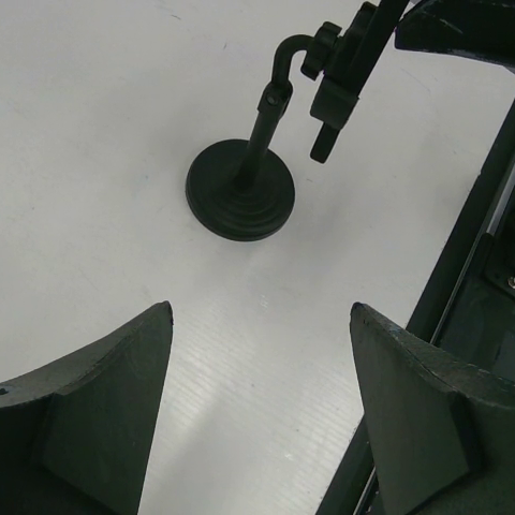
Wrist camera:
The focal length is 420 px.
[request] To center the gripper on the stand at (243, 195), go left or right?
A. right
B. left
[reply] B.
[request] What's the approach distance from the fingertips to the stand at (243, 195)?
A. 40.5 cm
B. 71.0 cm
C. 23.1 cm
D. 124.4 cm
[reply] C.
